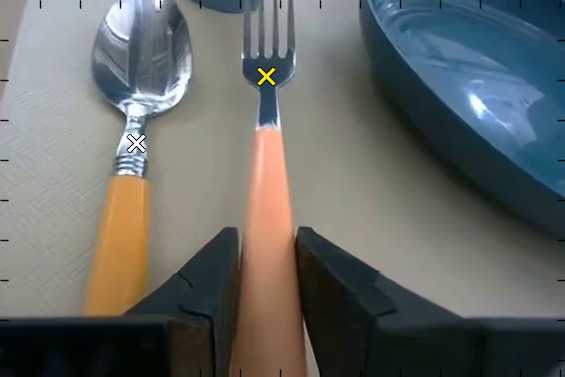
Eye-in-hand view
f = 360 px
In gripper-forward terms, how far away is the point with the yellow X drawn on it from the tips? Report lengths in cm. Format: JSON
{"answer_cm": 5.7}

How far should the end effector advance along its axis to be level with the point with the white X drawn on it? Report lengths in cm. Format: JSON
{"answer_cm": 3.6}

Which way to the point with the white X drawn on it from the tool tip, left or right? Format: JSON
{"answer": "left"}

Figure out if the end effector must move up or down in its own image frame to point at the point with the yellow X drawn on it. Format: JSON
{"answer": "up"}

